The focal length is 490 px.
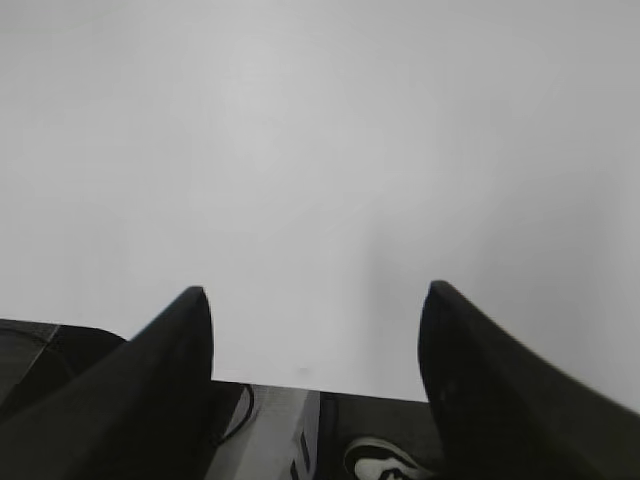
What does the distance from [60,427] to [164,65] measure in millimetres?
226

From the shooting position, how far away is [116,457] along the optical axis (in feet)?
0.216

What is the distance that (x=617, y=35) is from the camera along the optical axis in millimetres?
232

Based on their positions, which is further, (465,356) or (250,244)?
(250,244)

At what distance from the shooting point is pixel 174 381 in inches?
3.65

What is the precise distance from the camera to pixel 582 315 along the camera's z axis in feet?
0.835

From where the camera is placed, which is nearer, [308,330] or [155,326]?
[155,326]

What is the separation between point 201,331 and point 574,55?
220 mm

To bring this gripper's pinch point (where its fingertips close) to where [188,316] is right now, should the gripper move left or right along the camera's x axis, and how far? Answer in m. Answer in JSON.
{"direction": "left", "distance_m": 0.026}

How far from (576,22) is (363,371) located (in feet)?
0.674

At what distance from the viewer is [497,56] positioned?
240 mm

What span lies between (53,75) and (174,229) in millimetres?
104

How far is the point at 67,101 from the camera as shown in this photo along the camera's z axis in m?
0.267

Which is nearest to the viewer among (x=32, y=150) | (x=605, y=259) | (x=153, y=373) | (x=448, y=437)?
(x=153, y=373)

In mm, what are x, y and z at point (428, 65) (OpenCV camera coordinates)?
(53, -77, 244)

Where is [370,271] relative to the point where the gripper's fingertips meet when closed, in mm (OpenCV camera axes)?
(27, 1, 142)

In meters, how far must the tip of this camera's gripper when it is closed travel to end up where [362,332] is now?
0.154

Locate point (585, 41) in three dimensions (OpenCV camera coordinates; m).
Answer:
(0.125, -0.085, 0.234)

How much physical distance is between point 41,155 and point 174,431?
23.3 centimetres

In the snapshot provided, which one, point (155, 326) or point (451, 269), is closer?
point (155, 326)

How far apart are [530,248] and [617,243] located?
0.136 feet

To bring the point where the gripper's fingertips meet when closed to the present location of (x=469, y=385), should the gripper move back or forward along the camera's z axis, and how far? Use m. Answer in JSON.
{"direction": "back", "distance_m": 0.031}

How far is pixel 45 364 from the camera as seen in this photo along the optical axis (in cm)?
29.5

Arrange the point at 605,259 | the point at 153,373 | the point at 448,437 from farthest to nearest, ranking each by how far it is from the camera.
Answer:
the point at 605,259 > the point at 448,437 > the point at 153,373

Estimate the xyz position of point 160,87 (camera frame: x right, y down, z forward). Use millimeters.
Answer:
(-85, -71, 260)

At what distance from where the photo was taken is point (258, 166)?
26.1 cm

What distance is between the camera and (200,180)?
0.266 m
